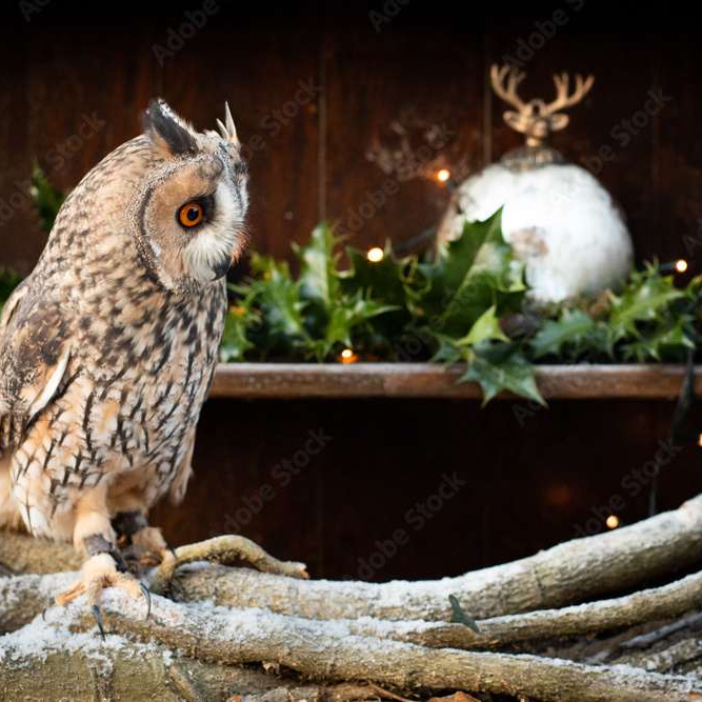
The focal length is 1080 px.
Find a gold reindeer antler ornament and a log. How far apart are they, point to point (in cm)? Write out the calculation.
Gold reindeer antler ornament: at (536, 115), depth ≈ 89.8 cm
Log: at (503, 582), depth ≈ 69.1 cm
Difference in the image plane ≈ 34.9 cm
Depth difference = 89.8 - 69.1 = 20.7 cm
Total distance = sqrt(difference in the image plane^2 + depth difference^2) = sqrt(34.9^2 + 20.7^2) = 40.6 cm
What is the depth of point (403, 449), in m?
0.997
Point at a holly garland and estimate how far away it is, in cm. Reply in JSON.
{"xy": [495, 313], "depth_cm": 78.4}
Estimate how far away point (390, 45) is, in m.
0.979
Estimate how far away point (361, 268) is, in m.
0.821
